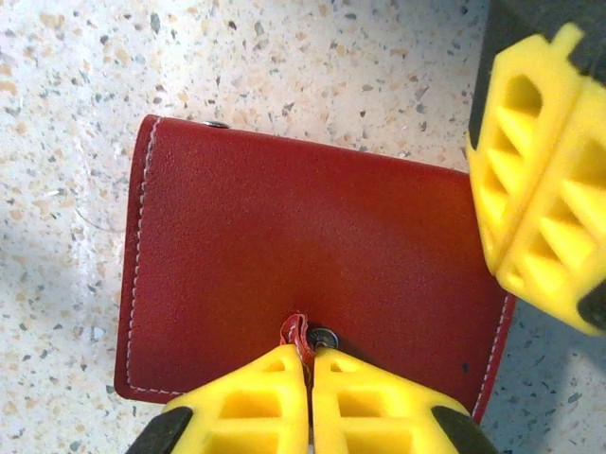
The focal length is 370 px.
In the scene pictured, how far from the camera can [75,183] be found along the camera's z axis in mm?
103

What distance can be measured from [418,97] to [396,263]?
48 mm

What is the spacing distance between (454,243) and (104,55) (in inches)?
4.11

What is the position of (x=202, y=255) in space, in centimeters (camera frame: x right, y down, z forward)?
(-2.5, 0.6, 9.1)

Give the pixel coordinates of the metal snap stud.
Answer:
(324,338)

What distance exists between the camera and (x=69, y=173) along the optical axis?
0.102 metres

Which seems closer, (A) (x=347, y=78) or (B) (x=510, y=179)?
(B) (x=510, y=179)

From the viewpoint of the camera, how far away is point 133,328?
0.094 metres

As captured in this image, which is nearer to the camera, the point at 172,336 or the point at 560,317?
the point at 560,317

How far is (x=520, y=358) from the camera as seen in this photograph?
122mm

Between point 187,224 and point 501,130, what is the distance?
0.234 feet

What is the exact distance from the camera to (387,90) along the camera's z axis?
104 millimetres

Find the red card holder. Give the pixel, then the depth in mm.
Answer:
(312, 255), 92 mm

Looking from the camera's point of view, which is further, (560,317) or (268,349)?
(268,349)

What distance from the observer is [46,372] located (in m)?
0.112

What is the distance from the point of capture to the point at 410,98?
105 millimetres

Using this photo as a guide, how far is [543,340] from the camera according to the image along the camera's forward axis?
4.77 inches

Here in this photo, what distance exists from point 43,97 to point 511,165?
0.115m

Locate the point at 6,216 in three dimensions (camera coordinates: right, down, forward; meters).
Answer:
(-0.084, -0.004, 0.103)
